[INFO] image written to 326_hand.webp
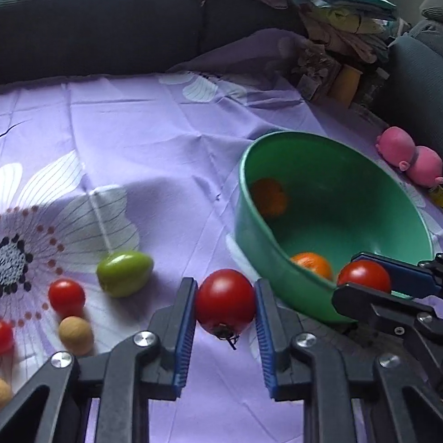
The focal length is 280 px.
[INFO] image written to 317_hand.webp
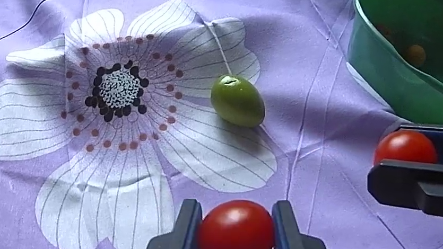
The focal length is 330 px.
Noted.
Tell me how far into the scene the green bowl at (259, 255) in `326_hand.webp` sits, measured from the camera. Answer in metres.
about 0.198 m
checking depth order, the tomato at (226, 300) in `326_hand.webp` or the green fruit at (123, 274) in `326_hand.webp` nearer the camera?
the tomato
